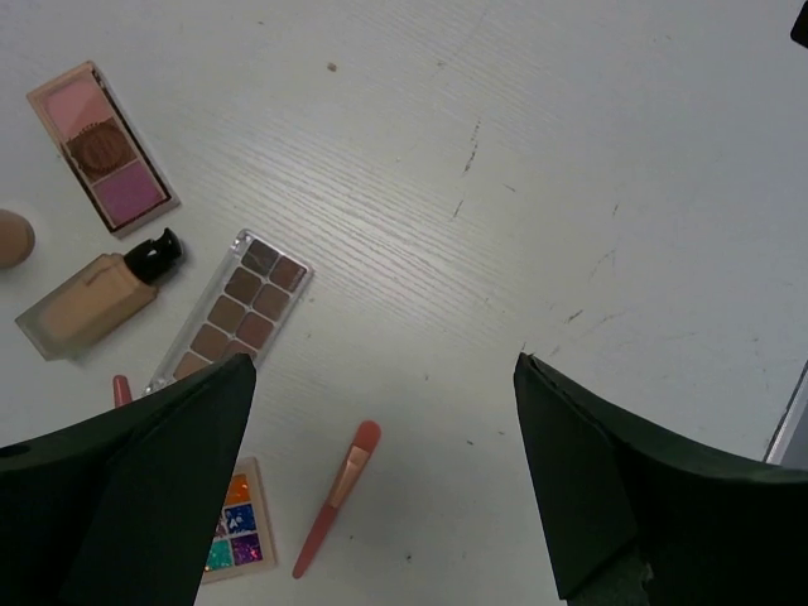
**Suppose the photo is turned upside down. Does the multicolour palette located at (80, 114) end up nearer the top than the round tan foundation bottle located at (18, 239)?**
no

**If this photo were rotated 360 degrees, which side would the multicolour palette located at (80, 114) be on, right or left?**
left

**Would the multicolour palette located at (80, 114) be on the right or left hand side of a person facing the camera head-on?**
right

